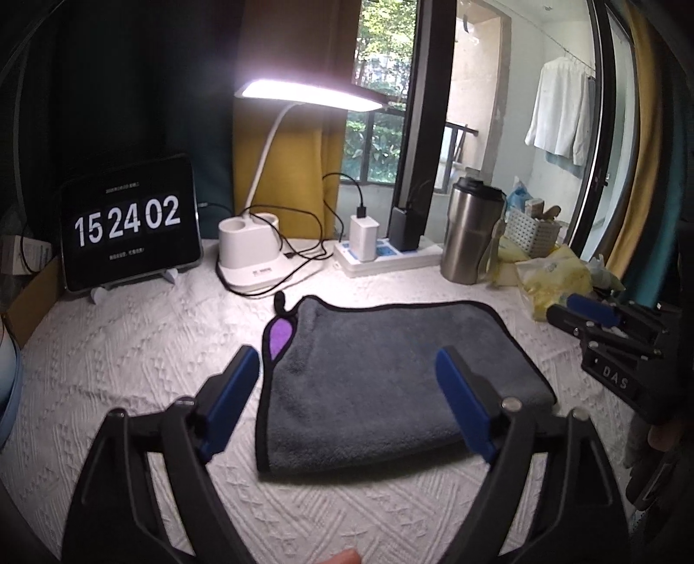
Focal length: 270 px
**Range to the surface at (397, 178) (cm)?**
58.5 cm

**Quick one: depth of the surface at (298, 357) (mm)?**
233 mm

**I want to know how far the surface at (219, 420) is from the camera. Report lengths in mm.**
72 mm

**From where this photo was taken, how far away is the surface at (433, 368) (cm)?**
25.1 cm

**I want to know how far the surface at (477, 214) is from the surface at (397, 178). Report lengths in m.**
0.286 m

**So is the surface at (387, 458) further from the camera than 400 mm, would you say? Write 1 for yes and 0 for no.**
0

